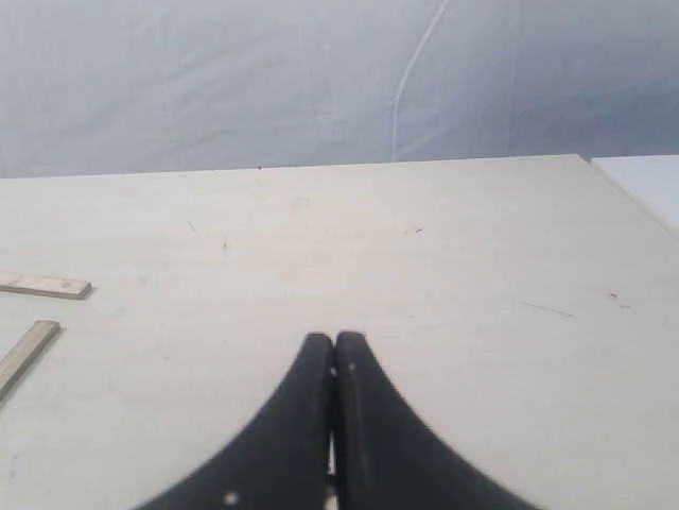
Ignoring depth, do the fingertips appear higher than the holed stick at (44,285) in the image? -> No.
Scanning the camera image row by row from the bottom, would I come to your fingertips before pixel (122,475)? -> No.
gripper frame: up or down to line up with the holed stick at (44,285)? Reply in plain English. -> In gripper coordinates, the vertical direction toward the holed stick at (44,285) is down.
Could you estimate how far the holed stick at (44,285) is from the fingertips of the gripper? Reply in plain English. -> The holed stick at (44,285) is located 43.9cm from the end effector's fingertips.
